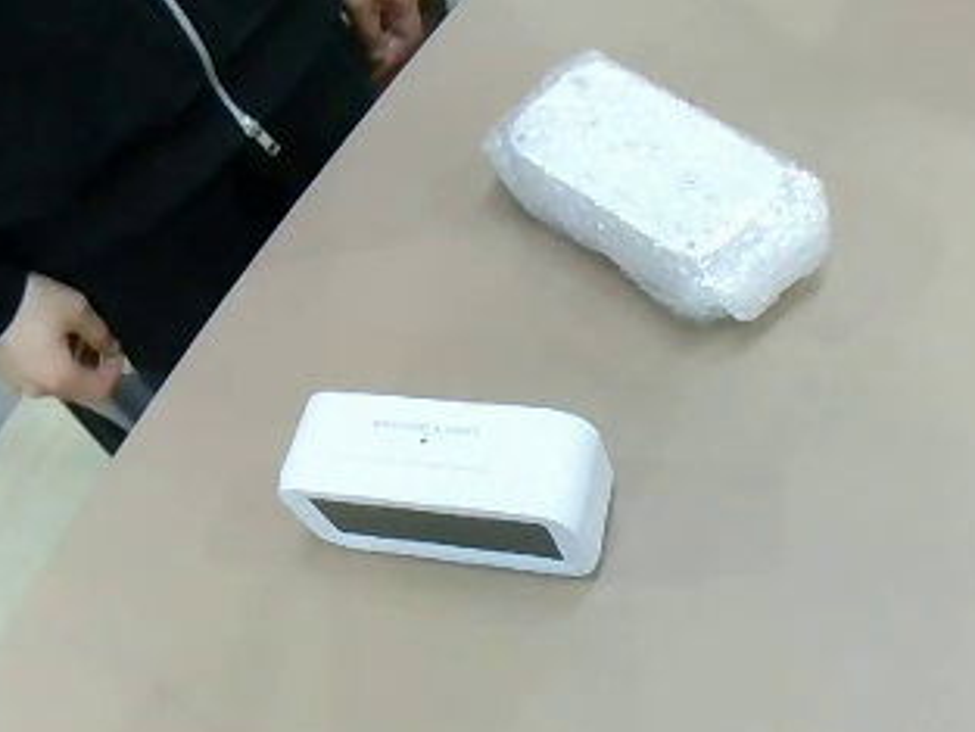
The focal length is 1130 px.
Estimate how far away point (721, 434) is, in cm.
51.5
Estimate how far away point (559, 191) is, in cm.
52.6
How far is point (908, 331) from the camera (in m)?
0.518
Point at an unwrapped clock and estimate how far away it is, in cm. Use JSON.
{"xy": [447, 481], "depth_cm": 45.0}
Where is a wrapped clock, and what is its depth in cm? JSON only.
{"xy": [658, 182], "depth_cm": 50.8}
